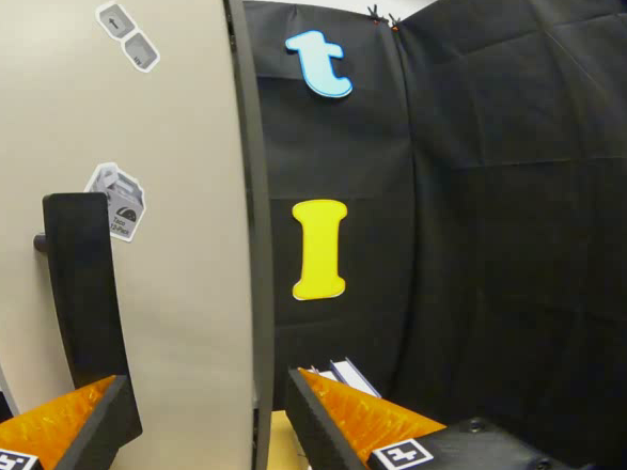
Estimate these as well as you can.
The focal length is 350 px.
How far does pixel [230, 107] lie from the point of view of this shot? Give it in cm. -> I'd estimate 30.9 centimeters.
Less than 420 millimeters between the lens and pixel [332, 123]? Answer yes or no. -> no
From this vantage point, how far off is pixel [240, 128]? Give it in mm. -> The depth is 317 millimeters.
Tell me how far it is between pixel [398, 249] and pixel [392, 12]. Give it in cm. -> Around 100.4 centimeters.
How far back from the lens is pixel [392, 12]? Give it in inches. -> 41.4 inches or so.
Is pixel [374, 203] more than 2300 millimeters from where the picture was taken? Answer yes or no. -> no
